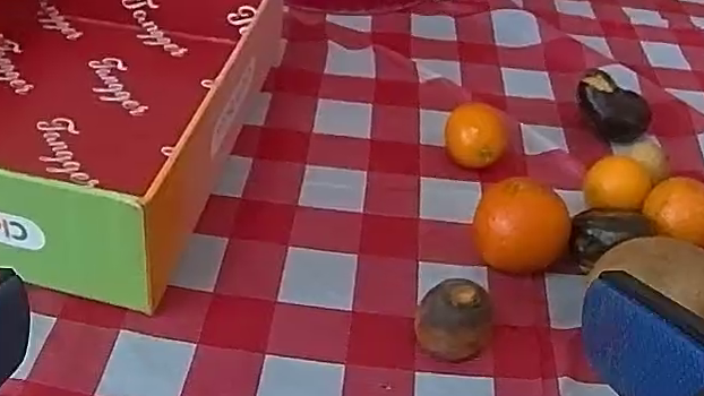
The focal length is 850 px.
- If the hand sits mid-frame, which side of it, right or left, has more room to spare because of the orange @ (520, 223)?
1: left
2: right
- 1: left
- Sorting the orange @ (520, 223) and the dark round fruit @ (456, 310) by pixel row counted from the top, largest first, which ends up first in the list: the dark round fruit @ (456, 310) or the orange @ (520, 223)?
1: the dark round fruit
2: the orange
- 1: the dark round fruit
